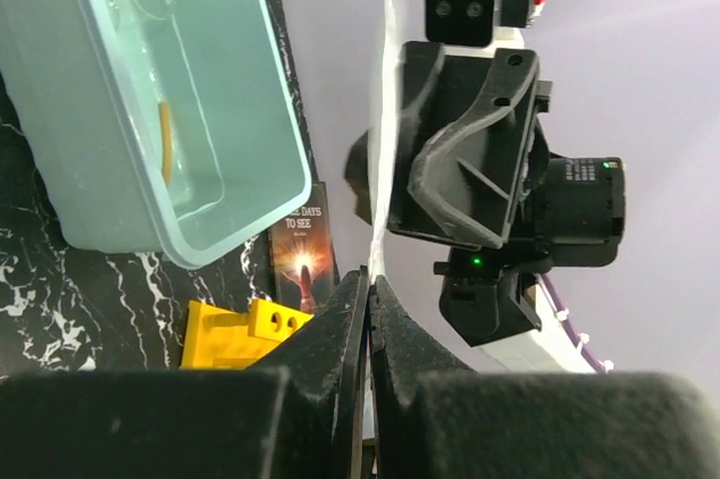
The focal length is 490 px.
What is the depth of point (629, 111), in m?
0.705
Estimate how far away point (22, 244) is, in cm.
38.4
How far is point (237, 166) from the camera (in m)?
0.537
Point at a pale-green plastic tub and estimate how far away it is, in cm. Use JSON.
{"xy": [125, 22], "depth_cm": 49.9}
